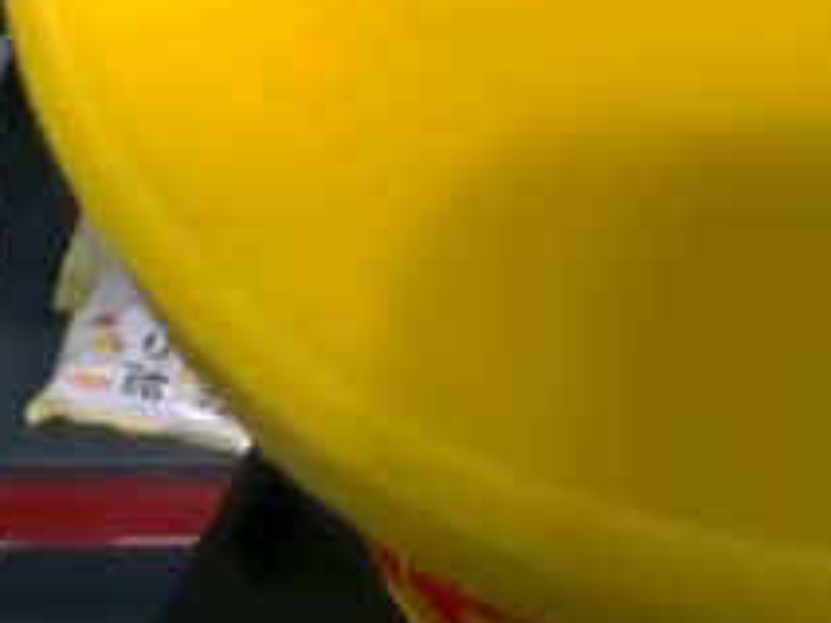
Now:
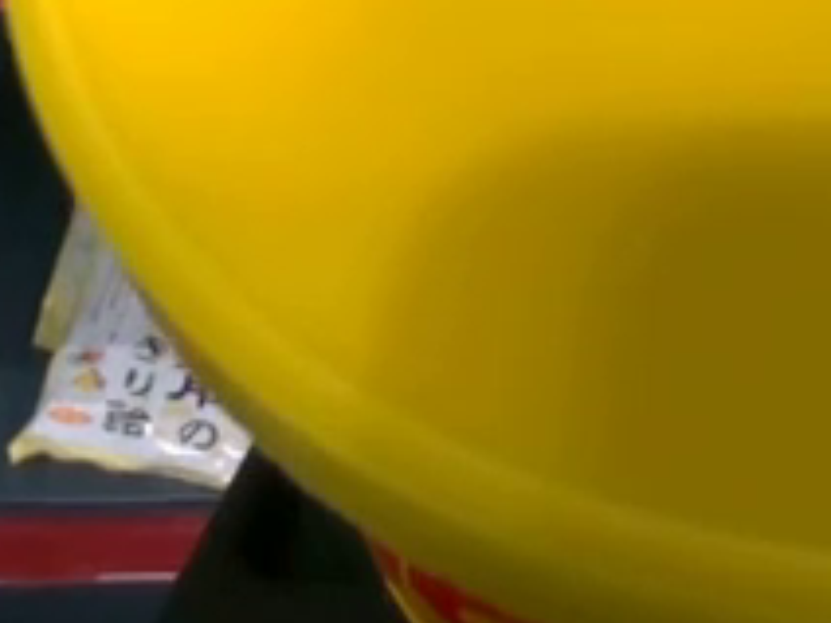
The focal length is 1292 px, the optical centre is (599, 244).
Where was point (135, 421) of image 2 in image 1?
[153, 383]
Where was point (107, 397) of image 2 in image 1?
[126, 360]
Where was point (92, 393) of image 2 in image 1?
[110, 356]
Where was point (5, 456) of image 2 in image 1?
[24, 418]
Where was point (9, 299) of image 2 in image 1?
[28, 264]
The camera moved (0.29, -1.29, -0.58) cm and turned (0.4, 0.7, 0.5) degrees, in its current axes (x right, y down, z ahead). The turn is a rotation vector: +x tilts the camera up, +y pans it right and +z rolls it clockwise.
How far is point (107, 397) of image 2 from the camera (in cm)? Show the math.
Match in image 1: (126, 360)
Lens distortion: small
With the camera's turn undone = (126, 360) rotated by (-0.4, -0.7, -0.5) degrees = (109, 374)
Parallax in y = 374 - 397 = -23 px
Pixels from centre = 374 - 244 = 130 px
Depth = (focal length · move down - pixels from centre · move ahead) / parallax = (1292 · (-1.29) - 130 · (-0.58)) / (-23) = (-1666.68 - (-75.4)) / (-23) = -1591.28 / (-23) = 69.2 cm
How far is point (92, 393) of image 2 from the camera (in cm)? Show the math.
Match in image 1: (110, 356)
Lens distortion: small
With the camera's turn undone = (110, 356) rotated by (-0.4, -0.7, -0.5) degrees = (93, 370)
Parallax in y = 370 - 393 = -23 px
Pixels from centre = 370 - 244 = 126 px
Depth = (focal length · move down - pixels from centre · move ahead) / parallax = (1292 · (-1.29) - 126 · (-0.58)) / (-23) = (-1666.68 - (-73.08)) / (-23) = -1593.6 / (-23) = 69.3 cm
